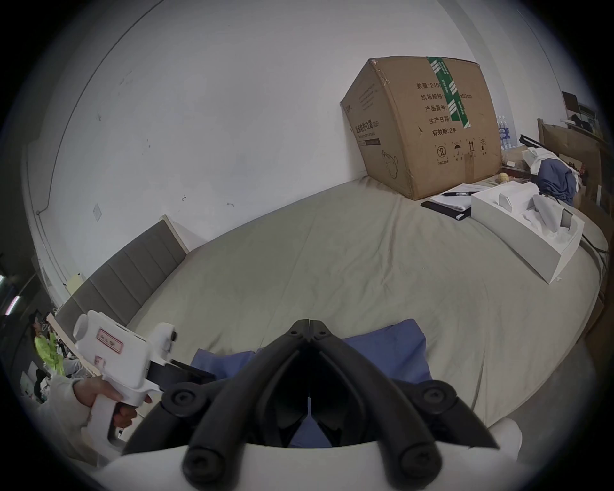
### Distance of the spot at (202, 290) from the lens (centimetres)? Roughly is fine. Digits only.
59

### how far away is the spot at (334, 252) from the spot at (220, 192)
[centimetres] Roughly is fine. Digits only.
102

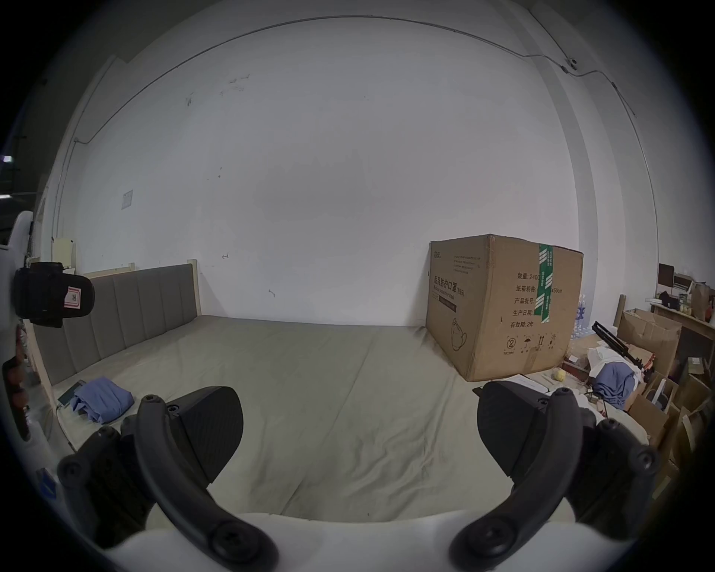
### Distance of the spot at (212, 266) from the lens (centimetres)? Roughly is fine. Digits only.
119

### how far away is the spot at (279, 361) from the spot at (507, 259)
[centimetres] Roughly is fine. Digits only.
87

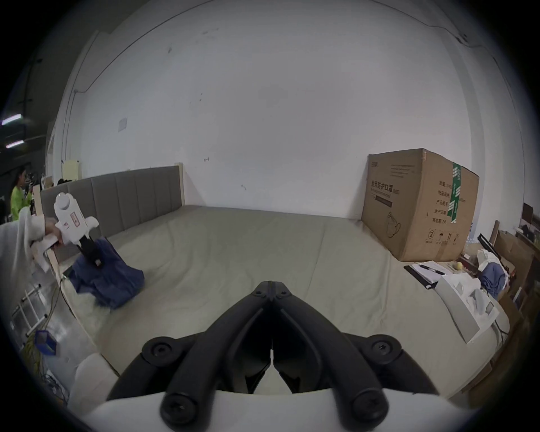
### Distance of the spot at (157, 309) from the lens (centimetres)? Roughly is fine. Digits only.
30

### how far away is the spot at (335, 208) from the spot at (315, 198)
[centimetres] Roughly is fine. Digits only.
17

